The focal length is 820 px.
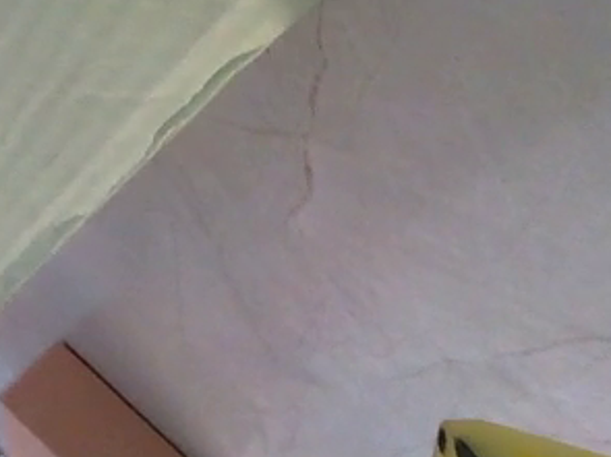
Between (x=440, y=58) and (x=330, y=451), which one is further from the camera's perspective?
(x=330, y=451)

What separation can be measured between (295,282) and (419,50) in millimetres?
94

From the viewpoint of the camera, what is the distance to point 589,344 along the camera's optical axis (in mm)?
169

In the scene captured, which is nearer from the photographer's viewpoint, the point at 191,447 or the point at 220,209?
the point at 220,209

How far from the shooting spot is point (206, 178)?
218 mm

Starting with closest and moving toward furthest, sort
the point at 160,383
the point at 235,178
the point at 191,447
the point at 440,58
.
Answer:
the point at 440,58, the point at 235,178, the point at 160,383, the point at 191,447

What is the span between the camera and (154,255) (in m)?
0.27

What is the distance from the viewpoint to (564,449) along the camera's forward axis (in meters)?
0.09

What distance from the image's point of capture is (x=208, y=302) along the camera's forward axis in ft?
0.87

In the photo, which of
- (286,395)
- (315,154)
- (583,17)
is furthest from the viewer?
(286,395)

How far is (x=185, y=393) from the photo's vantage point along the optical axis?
33.7cm

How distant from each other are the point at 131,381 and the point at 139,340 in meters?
0.05

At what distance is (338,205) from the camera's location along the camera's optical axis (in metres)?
0.19

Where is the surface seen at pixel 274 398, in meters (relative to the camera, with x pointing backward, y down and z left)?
(-0.282, 0.057, 0.011)

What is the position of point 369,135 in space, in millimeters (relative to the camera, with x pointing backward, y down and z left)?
(-168, -19, -13)

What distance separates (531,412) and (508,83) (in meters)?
0.09

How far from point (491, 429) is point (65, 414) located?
0.33 meters

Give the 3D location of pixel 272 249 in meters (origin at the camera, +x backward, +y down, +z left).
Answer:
(-0.220, 0.005, 0.009)

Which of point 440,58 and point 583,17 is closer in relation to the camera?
point 583,17

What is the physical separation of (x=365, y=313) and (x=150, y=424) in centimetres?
21.7

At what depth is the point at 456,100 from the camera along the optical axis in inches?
5.82

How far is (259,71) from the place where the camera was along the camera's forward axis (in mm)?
175

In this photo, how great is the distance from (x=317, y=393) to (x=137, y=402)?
0.15 metres
